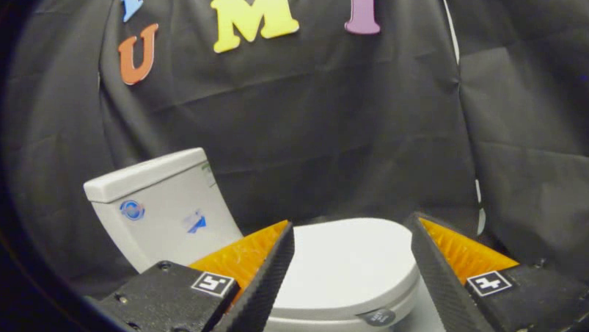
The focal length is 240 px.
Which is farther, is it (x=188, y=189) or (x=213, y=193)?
(x=213, y=193)

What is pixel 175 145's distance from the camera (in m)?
1.091

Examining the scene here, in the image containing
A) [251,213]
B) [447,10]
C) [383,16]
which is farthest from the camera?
[251,213]

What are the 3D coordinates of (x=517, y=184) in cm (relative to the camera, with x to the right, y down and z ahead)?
(69.4, 10.9, 50.5)

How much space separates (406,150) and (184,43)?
119.5 centimetres

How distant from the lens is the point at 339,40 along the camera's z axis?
0.820 meters

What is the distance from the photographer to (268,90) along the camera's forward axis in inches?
37.10

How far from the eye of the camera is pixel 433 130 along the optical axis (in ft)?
2.800

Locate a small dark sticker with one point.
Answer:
[381, 316]

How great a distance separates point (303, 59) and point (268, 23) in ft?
0.803

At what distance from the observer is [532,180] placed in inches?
16.84

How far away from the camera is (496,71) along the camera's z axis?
467 millimetres

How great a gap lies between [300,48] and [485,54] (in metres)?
0.717

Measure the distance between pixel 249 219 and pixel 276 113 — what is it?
2.105ft

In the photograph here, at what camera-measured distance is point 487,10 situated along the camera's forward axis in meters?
0.372

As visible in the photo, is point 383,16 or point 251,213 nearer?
point 383,16

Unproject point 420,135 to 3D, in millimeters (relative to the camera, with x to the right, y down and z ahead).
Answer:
(532, -140, 894)

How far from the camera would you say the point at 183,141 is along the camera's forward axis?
1.079 metres
